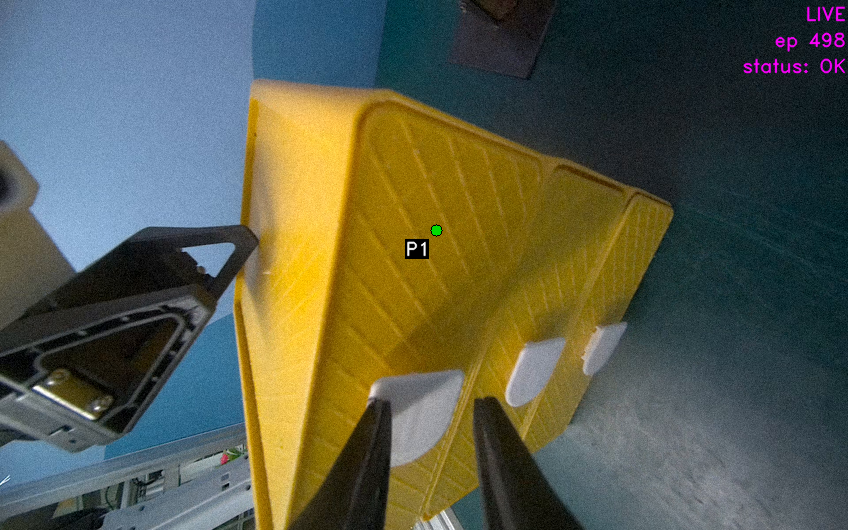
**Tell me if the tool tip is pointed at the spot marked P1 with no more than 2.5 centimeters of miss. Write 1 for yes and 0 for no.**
0

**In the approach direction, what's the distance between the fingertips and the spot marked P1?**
1.8 centimeters

